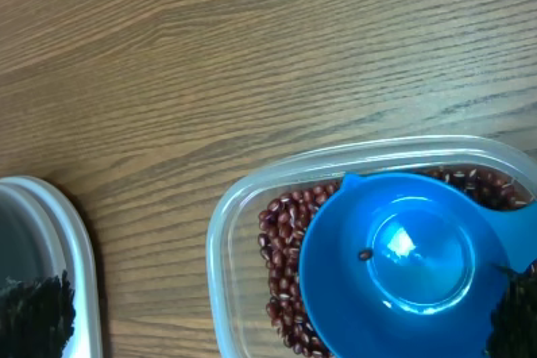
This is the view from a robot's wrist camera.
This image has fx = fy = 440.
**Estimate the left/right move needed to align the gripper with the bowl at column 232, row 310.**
left by 2.7 centimetres

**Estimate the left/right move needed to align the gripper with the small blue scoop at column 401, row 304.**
right by 5.1 centimetres

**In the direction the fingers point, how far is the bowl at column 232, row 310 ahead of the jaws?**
approximately 8.6 centimetres

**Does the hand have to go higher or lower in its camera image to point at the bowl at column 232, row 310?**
down

